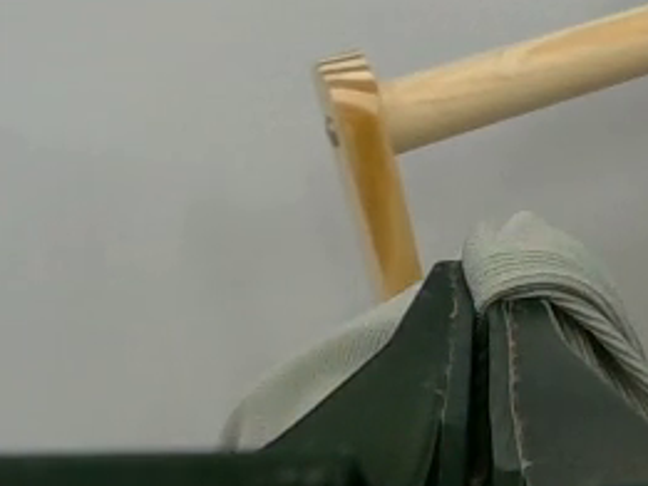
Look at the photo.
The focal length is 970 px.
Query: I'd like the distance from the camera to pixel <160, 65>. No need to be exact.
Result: 55 centimeters.
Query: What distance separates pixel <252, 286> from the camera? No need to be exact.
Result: 61 centimeters.
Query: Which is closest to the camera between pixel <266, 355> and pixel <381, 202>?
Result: Pixel <381, 202>.
